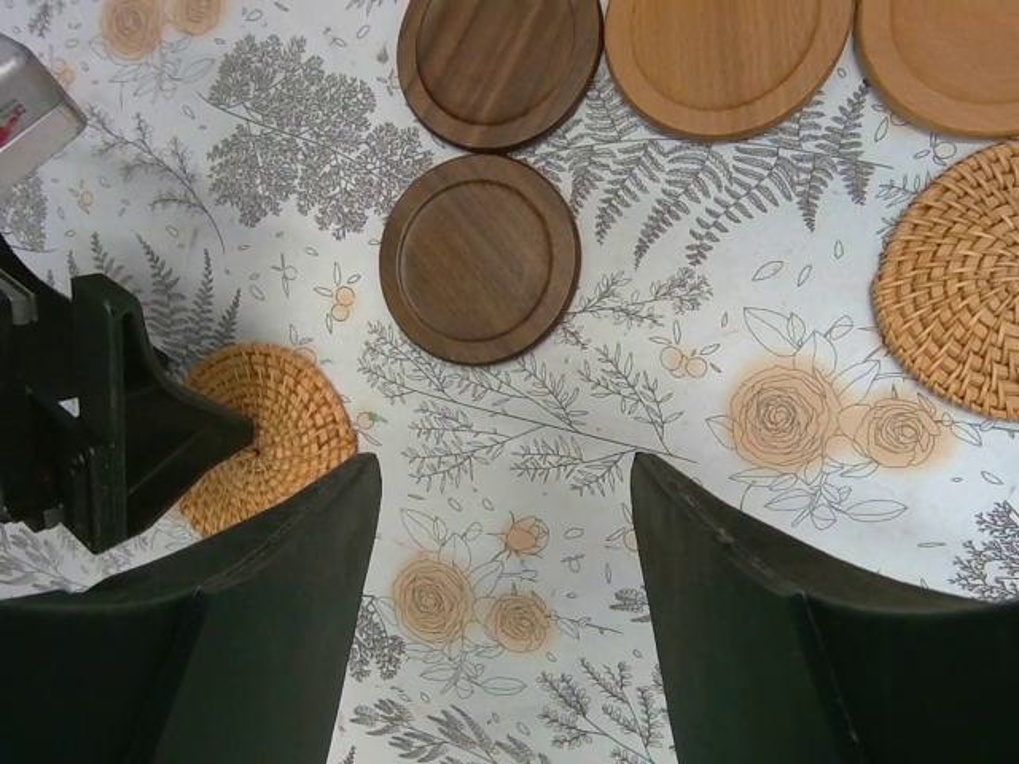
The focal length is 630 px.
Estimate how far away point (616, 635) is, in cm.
26.5
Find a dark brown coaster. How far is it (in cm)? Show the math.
Position in the image: (480, 258)
Endpoints: (480, 156), (480, 363)
Apparent size = 363 - 156 = 207 px
Physical size: about 8.7 cm
Depth = focal length * physical size / apparent size = 630 * 8.7 / 207 = 26.5 cm
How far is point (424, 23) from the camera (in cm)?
26.9
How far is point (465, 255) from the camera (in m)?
0.268
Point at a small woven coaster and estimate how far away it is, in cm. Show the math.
Position in the image: (946, 285)
Endpoints: (945, 172), (945, 398)
Apparent size = 398 - 172 = 226 px
Physical size: about 8.1 cm
Depth = focal length * physical size / apparent size = 630 * 8.1 / 226 = 22.6 cm
